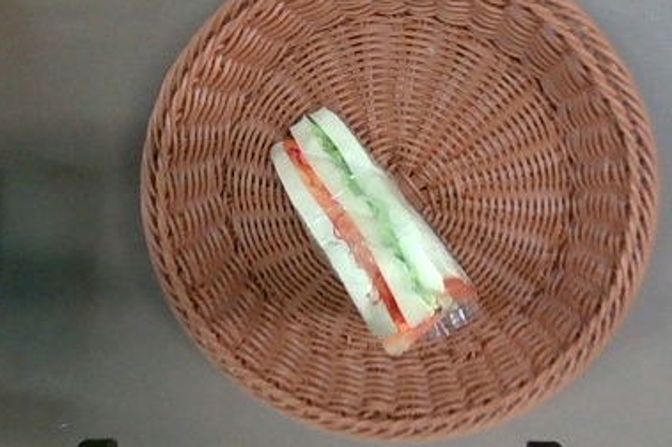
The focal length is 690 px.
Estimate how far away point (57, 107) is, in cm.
44.2
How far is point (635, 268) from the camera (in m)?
0.389
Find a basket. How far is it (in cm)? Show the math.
Position in the image: (552, 82)
Edge pixels: (140, 189), (658, 189)
Apparent size = 658 - 140 = 518 px
True size ≈ 29.1 cm
Distance = focal length * true size / apparent size = 690 * 29.1 / 518 = 38.8 cm
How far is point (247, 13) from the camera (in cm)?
36.6
